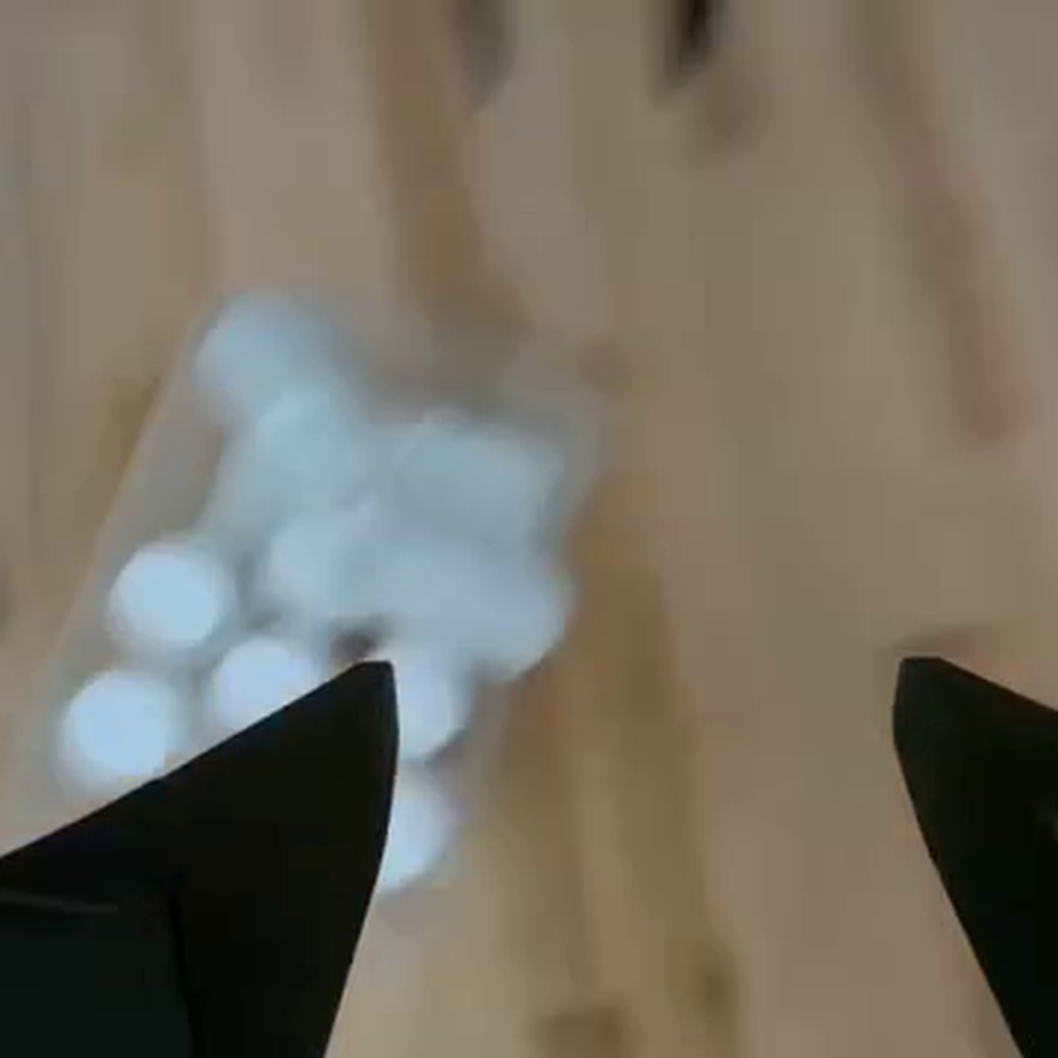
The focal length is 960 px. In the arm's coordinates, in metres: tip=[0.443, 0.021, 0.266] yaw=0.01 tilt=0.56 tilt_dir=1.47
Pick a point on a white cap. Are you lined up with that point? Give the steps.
White cap: pixel (124, 718)
Going straight down, the gripper lands at: (554, 728)
Gap right in the picture: about -0.134 m
Gap up in the picture: about 0.002 m
Picture right, in the arm's axes = (cos(yaw), sin(yaw)) = (cos(0.01), sin(0.01)) = (1.000, 0.010)
Picture up, in the arm's axes = (-sin(yaw), cos(yaw)) = (-0.010, 1.000)
Move = gap right * picture right + gap up * picture up = -0.134 * (1.000, 0.010) + 0.002 * (-0.010, 1.000) = (-0.134, 0.001) m
Goal = tip + move = (0.443, 0.021) + (-0.134, 0.001) = (0.309, 0.022) m
Distance to move = sqrt((-0.134)^2 + 0.001^2) = 0.134 m
Lined up (within 0.02 m)? 0.134 >= 0.02, so no
